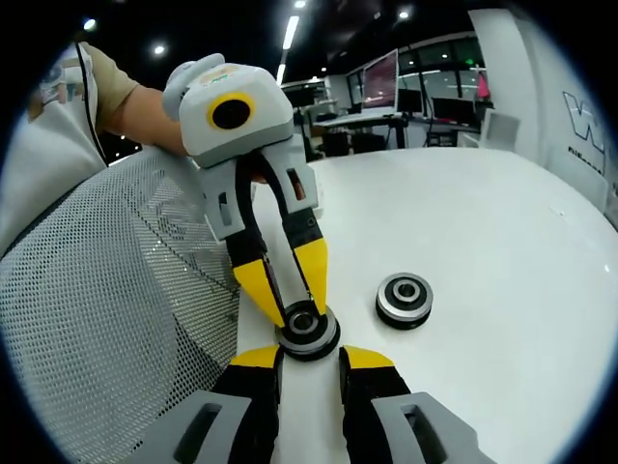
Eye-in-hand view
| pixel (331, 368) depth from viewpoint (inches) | 4.6 |
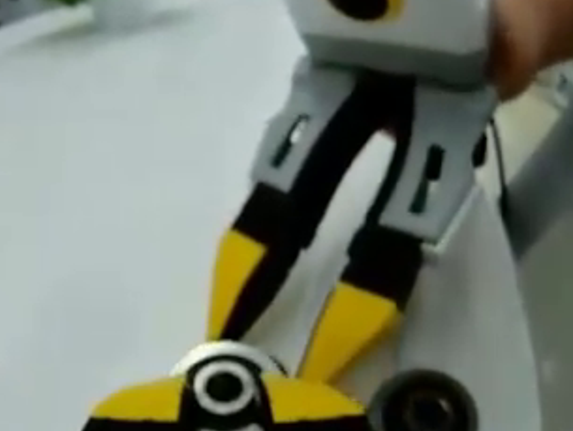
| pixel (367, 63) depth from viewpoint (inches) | 5.9 |
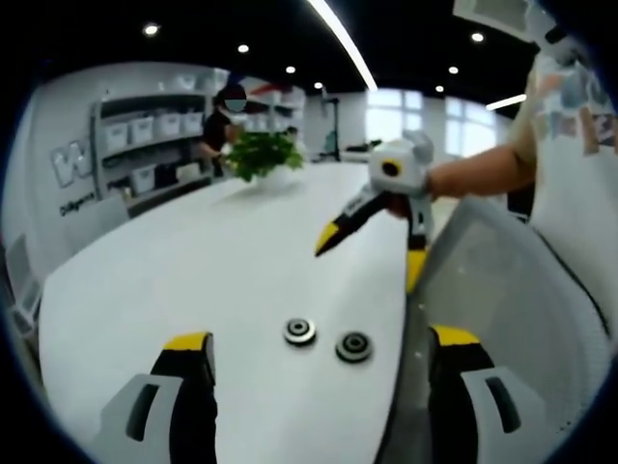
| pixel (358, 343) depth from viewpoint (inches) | 8.7 |
